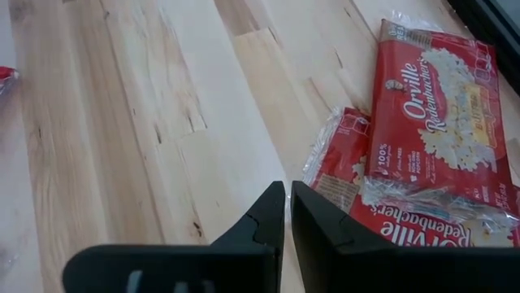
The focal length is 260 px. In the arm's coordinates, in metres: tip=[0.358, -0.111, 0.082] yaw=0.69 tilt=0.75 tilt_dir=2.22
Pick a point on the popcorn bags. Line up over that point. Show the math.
Popcorn bags: pixel (431, 106)
Spot straight below the gripper: (270, 220)
Offset right in the image: about 0.125 m
Offset up in the image: about 0.084 m
Image right, in the arm's axes = (cos(yaw), sin(yaw)) = (cos(0.69), sin(0.69)) = (0.771, 0.637)
Image up, in the arm's axes = (-sin(yaw), cos(yaw)) = (-0.637, 0.771)
Move = offset right * image right + offset up * image up = 0.125 * (0.771, 0.637) + 0.084 * (-0.637, 0.771) = (0.043, 0.144) m
New position = tip + move = (0.358, -0.111) + (0.043, 0.144) = (0.401, 0.033) m
Distance to move = sqrt(0.043^2 + 0.144^2) = 0.150 m
Lined up before the move (within 0.02 m)? 0.150 >= 0.02, so no
